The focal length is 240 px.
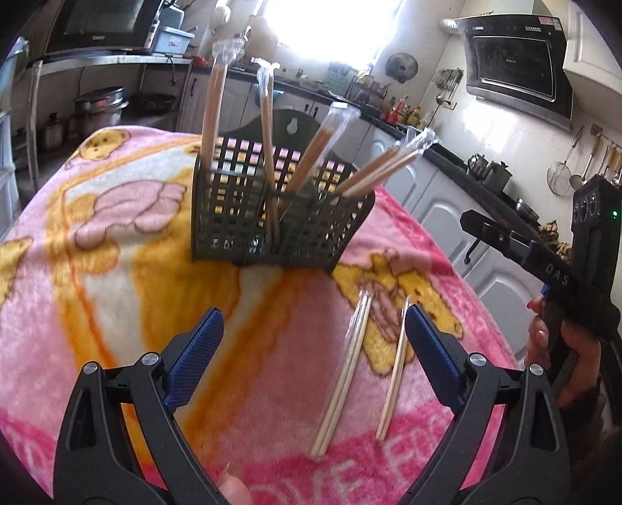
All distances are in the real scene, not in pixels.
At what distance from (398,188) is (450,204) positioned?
14.51 inches

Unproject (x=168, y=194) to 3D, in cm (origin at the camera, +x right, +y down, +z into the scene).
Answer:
(-20.8, -7.9, 30.3)

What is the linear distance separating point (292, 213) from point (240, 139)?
100mm

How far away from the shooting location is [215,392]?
0.147m

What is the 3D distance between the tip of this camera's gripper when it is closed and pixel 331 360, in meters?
0.106

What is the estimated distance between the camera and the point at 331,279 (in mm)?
294

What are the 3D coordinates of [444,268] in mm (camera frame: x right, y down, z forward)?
(271, 42, 428)

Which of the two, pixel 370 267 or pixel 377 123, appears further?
pixel 377 123

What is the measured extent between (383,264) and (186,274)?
0.894 feet

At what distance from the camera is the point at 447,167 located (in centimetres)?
74.5

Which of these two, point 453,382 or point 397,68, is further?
point 397,68

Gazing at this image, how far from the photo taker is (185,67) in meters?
1.011

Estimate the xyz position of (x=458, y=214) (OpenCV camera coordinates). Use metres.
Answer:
(0.494, -0.111, 0.689)

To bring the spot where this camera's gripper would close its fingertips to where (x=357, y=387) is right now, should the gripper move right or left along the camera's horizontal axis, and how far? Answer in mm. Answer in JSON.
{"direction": "right", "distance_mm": 43}

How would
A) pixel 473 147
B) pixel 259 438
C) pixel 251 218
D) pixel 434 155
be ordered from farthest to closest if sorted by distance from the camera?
1. pixel 473 147
2. pixel 434 155
3. pixel 251 218
4. pixel 259 438

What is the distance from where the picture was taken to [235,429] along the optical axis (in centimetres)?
13.0

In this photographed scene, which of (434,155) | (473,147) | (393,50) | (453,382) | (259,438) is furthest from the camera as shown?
(393,50)

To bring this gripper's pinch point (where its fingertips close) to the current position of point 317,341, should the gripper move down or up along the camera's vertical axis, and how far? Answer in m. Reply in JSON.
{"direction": "down", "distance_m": 0.055}

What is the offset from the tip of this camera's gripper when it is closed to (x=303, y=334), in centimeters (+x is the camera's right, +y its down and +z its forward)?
(-0.7, 4.8, 8.9)

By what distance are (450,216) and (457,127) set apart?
1145 millimetres

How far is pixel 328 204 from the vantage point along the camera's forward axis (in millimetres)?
233

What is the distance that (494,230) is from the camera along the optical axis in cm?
14.0

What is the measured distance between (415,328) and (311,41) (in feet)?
7.408

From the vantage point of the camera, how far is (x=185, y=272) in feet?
0.720

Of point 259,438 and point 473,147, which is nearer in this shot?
point 259,438

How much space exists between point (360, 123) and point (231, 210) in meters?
1.517

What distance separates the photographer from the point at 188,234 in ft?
0.853
